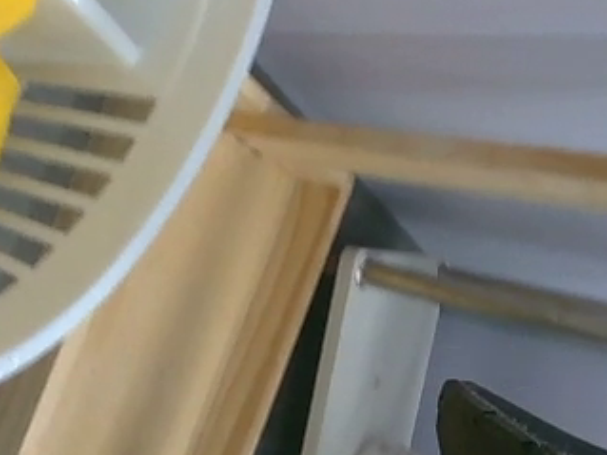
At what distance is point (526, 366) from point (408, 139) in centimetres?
58.9

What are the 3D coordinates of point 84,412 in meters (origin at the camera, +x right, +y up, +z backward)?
(-0.155, -0.131, -0.510)

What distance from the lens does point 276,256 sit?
64.9 centimetres

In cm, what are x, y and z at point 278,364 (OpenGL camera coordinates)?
(-2.1, -11.5, -62.1)

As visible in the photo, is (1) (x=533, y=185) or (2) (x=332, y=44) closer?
(1) (x=533, y=185)

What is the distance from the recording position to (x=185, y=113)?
0.35m

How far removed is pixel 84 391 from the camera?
1.666ft

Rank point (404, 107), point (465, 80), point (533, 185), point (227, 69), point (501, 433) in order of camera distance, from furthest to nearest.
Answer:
point (404, 107)
point (465, 80)
point (533, 185)
point (227, 69)
point (501, 433)

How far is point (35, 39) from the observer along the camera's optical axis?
0.37 meters

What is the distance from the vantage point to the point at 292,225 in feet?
2.15

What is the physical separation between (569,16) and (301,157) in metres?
0.20

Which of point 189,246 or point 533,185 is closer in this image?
point 533,185

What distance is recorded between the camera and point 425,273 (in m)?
0.67

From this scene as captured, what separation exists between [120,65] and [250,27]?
6.8cm

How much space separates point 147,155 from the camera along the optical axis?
0.34 metres

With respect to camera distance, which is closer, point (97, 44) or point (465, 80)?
point (97, 44)

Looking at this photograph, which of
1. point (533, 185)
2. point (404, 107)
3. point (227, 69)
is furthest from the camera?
point (404, 107)

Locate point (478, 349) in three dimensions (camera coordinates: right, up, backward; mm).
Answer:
(233, -164, -1013)

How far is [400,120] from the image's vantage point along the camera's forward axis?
2.087 ft

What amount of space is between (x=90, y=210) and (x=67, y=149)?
49 millimetres

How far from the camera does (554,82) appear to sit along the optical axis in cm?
50.5

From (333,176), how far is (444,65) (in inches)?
5.65

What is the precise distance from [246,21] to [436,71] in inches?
8.90
